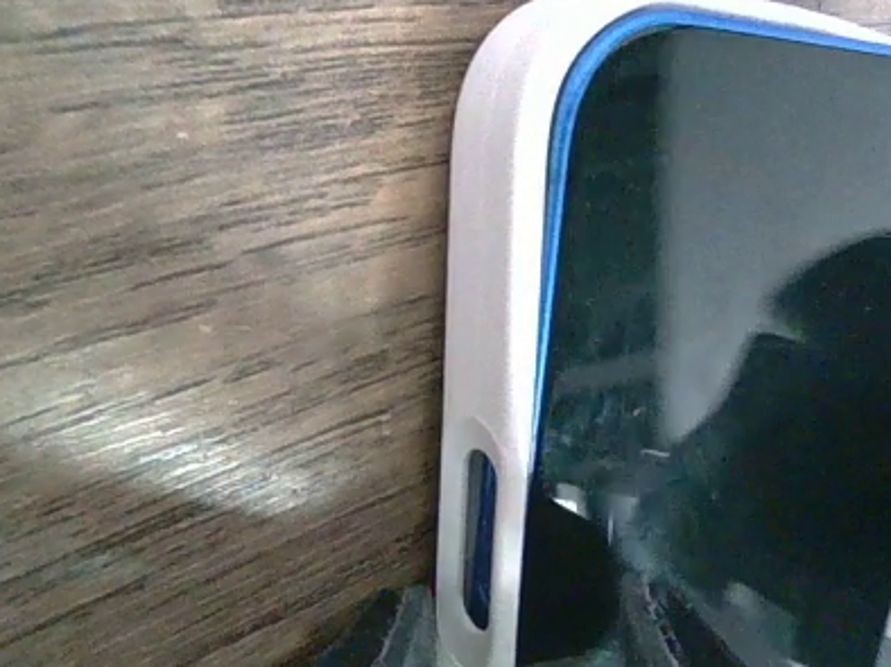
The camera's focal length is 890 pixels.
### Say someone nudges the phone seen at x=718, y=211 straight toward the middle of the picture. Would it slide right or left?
left

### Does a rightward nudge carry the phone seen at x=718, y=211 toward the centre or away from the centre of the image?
away from the centre

